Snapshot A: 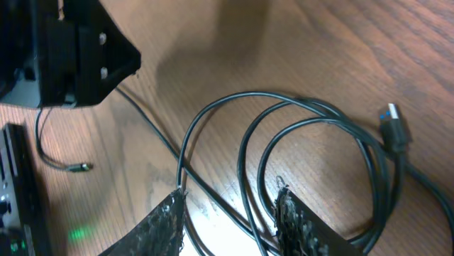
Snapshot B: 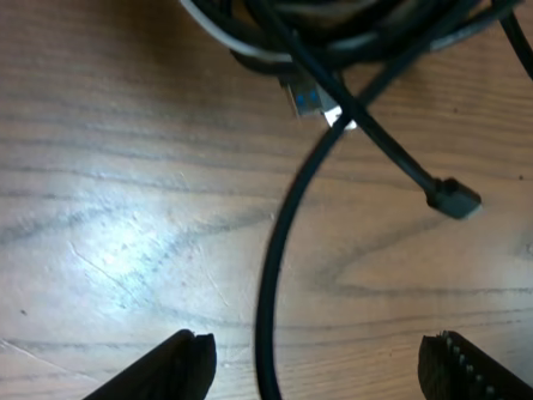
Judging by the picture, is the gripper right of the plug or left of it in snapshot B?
Left

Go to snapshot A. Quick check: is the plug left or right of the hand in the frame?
Right

